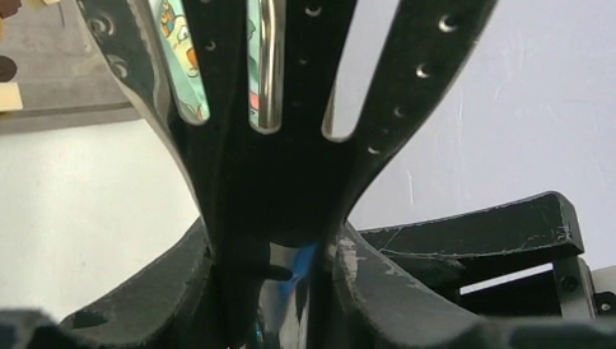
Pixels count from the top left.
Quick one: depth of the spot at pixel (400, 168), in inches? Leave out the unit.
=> 28.5
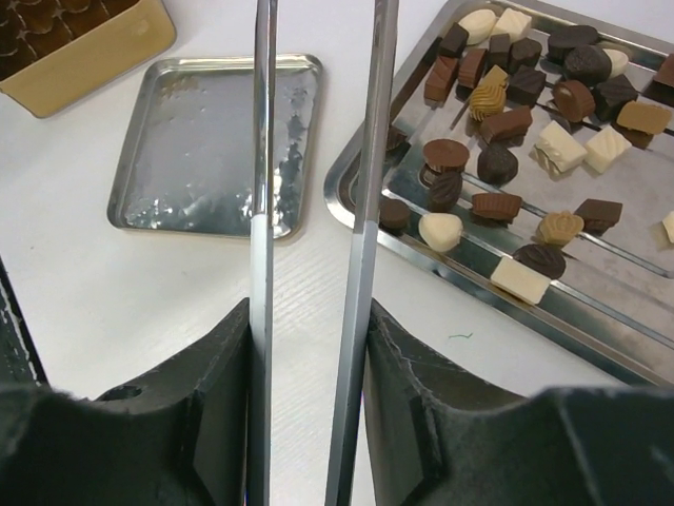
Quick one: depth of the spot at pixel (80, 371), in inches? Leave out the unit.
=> 14.8
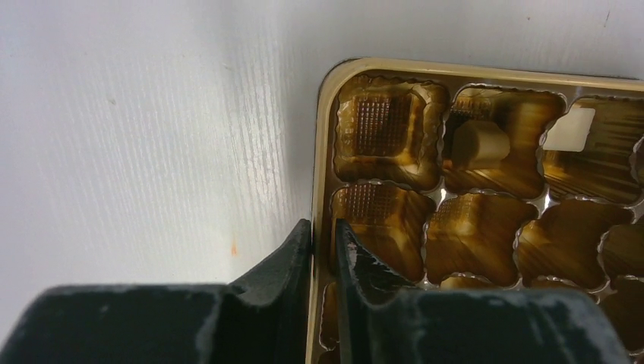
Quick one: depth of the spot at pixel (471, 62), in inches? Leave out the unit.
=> 6.3
